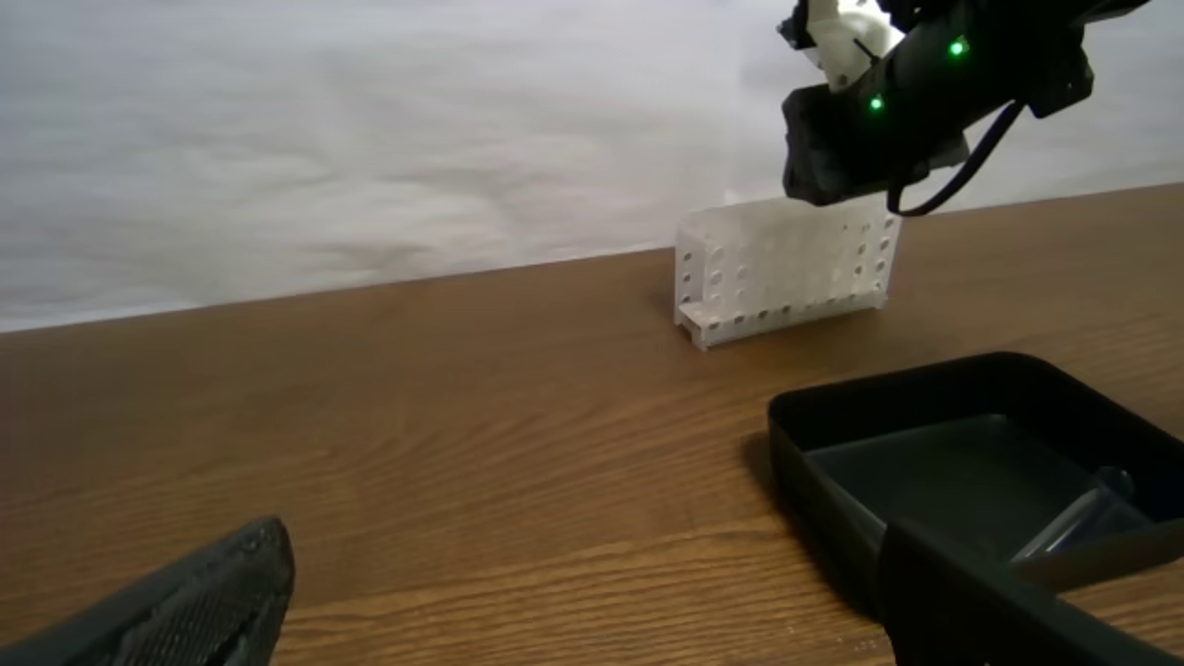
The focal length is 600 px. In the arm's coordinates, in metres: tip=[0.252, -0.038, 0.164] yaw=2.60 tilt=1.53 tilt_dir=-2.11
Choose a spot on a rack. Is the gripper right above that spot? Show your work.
Rack: at (787, 276)
Going straight down, the gripper lands: below the picture
Gap right in the picture ~ 0.136 m
Gap up in the picture ~ 0.385 m
Picture right, in the arm's axes = (cos(yaw), sin(yaw)) = (cos(2.60), sin(2.60)) = (-0.857, 0.516)
Picture up, in the arm's axes = (-sin(yaw), cos(yaw)) = (-0.516, -0.857)
Move = gap right * picture right + gap up * picture up = 0.136 * (-0.857, 0.516) + 0.385 * (-0.516, -0.857) = (-0.315, -0.260) m
New position = tip + move = (0.252, -0.038) + (-0.315, -0.260) = (-0.063, -0.298) m
Distance to move = sqrt((-0.315)**2 + (-0.260)**2) = 0.408 m
Lined up (within 0.02 m)? 0.408 >= 0.02, so no
